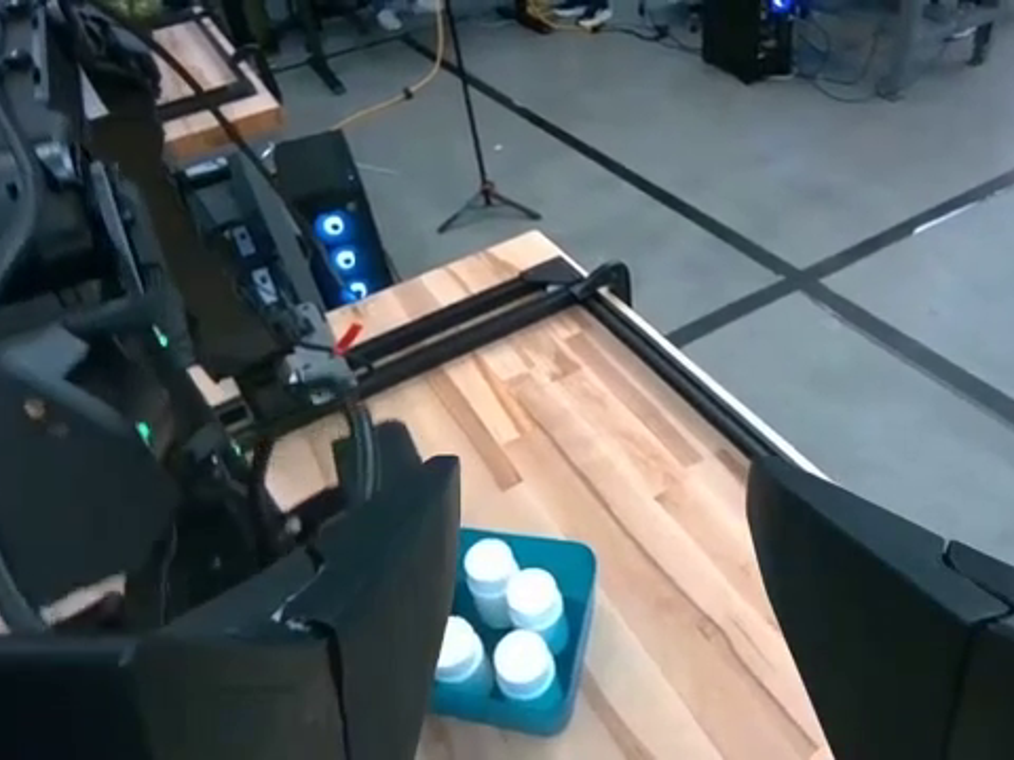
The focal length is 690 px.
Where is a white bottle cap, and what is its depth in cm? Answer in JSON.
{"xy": [522, 657], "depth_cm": 45.1}
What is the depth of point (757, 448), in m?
0.635
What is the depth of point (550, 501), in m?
0.631
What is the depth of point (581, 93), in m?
3.670
